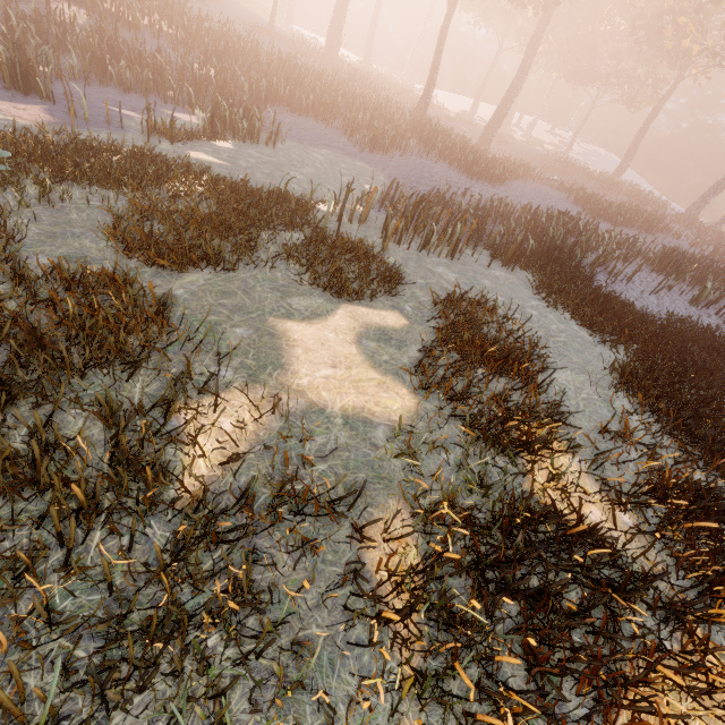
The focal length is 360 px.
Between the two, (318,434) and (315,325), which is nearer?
(318,434)

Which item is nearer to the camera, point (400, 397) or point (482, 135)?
point (400, 397)

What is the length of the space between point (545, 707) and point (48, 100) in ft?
55.7

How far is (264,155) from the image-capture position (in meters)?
13.3

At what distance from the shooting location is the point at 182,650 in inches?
92.6

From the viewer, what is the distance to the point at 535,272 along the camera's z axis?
11.8 metres

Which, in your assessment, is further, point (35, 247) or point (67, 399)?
point (35, 247)

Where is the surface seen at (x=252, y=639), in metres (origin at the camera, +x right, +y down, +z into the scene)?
(-0.81, 2.02, 2.65)

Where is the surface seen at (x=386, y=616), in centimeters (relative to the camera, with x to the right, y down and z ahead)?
(18, 188, 269)

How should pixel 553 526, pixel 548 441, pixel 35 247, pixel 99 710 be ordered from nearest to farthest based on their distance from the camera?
1. pixel 99 710
2. pixel 553 526
3. pixel 548 441
4. pixel 35 247

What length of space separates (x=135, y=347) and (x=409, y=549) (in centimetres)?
393

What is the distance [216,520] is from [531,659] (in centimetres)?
289

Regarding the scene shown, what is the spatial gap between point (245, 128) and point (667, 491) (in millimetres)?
16102

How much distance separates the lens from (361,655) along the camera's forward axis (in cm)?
276

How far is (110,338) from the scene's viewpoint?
13.3 ft

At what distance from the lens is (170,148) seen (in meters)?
10.6

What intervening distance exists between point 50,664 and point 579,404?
279 inches

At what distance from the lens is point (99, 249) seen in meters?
5.89

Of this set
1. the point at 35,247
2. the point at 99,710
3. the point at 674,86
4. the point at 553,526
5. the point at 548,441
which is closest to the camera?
the point at 99,710

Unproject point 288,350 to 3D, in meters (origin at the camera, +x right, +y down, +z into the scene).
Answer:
(-1.06, -0.17, 5.20)

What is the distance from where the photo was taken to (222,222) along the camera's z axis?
7.70m

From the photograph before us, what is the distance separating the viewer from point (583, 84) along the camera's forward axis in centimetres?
4562

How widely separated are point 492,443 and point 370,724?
125 inches
